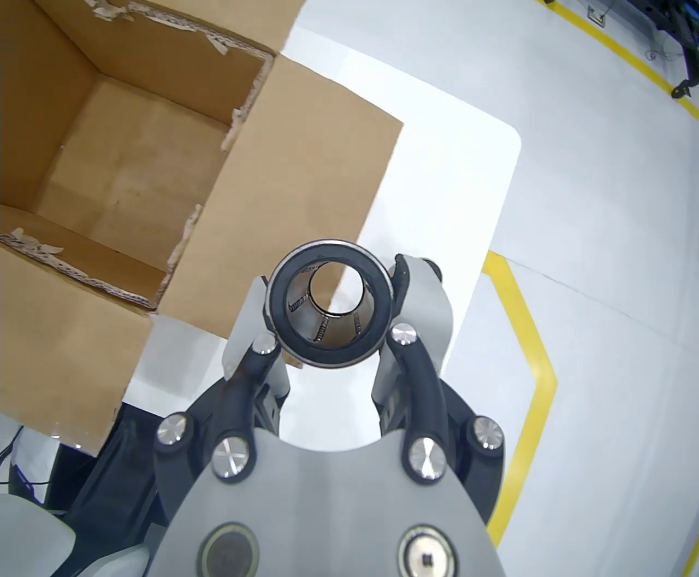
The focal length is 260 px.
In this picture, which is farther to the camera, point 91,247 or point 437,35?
point 437,35

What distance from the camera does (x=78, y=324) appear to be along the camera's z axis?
182 mm

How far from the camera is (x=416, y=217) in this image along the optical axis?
1.250ft

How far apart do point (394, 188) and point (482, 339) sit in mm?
839

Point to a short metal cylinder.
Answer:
(330, 307)

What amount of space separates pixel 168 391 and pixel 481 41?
1.700 metres

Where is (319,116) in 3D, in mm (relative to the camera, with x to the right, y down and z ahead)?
(-20, -130, 209)

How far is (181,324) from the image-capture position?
342 mm

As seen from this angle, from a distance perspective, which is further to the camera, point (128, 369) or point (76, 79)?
point (76, 79)

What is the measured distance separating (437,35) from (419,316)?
1.520 m

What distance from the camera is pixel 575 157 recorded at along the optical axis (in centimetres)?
112.7

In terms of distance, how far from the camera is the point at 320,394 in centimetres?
35.9

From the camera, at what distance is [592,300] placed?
3.475 feet

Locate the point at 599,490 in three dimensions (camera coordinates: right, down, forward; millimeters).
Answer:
(1155, 968, 1006)

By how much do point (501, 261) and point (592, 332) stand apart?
1.800 ft

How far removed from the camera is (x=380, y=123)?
217 mm

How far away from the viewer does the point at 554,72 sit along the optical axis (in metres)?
1.152
